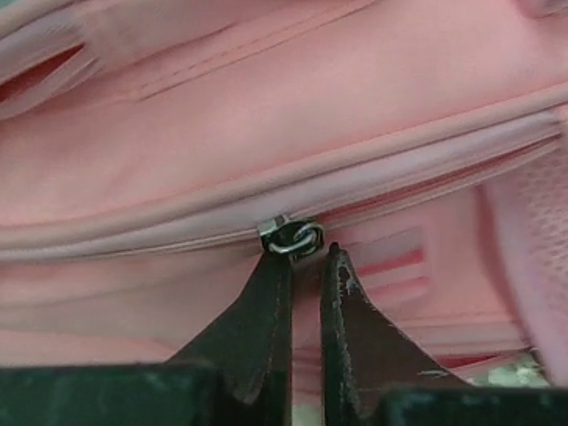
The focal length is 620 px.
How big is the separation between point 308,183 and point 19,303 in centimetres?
7.2

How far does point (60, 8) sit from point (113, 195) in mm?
39

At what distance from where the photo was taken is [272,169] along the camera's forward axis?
12.5 centimetres

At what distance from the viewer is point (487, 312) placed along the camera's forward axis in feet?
0.496

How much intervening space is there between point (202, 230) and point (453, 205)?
0.187ft

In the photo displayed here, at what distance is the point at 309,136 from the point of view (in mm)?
128

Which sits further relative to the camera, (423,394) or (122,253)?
(122,253)

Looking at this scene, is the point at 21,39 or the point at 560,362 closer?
the point at 21,39

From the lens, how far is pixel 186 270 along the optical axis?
0.143 m

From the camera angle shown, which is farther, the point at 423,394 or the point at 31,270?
the point at 31,270

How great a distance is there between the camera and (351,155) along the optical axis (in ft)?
0.406

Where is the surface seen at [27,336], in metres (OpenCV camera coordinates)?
(-0.064, 0.031, 0.158)

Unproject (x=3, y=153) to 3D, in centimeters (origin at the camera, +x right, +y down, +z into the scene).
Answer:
(-6.0, -1.3, 13.3)

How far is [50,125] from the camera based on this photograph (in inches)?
5.27

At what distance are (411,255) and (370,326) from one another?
0.052 metres

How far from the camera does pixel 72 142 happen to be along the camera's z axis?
13.3 centimetres

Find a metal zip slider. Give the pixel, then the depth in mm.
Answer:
(292, 237), 133 mm

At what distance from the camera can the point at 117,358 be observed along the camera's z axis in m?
0.158
